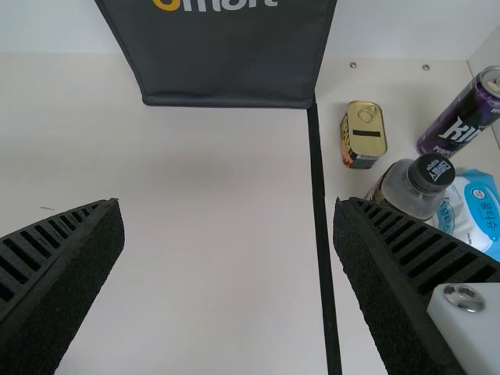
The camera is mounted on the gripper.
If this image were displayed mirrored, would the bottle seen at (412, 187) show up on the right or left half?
Left
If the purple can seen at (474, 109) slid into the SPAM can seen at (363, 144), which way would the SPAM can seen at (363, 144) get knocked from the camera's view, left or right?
Left
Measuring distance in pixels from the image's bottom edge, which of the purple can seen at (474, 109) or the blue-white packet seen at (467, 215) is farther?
The purple can
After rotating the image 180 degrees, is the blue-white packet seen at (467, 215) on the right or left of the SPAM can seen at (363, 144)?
Left
